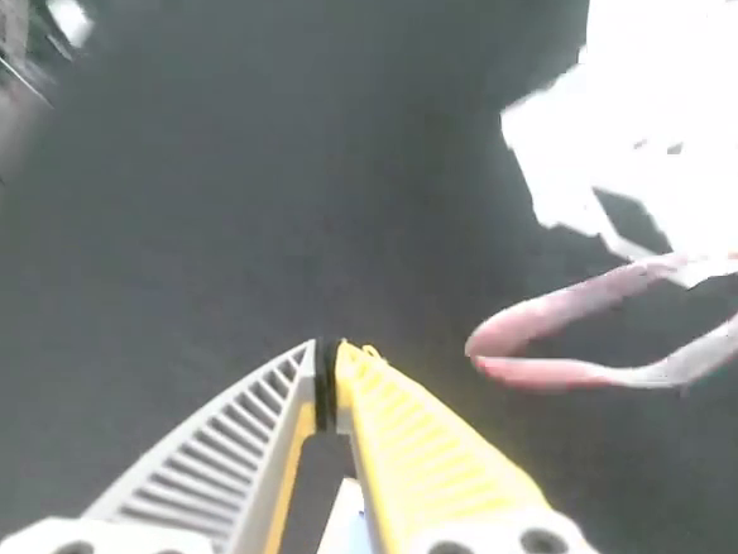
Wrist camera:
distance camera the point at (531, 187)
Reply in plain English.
The distance between the camera and the point at (531, 187) comes out to 29.6 centimeters.
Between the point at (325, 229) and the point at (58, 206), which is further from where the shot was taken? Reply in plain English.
From the camera's viewpoint, the farther of the point at (58, 206) and the point at (325, 229) is the point at (58, 206).
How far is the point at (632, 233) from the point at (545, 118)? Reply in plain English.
From the point at (632, 233) to the point at (545, 118) it is 7.3 centimeters.
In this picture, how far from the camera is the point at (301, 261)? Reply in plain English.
The distance between the lens and the point at (301, 261) is 31.9 centimeters.
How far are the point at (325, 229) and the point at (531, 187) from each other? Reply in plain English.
In the real scene, the point at (325, 229) and the point at (531, 187) are separated by 11.1 centimeters, point to point.
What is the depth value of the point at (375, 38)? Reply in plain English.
In this image, the depth of the point at (375, 38) is roughly 33.5 centimeters.
